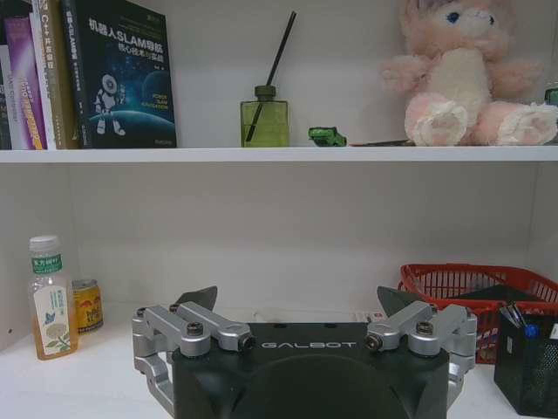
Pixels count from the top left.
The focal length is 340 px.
Tip to tip, the tea bottle near (49,298) measures about 20.7 cm.
As the crow flies, the small can near (85,305) to the red basket near (471,283) is 75.0 cm.
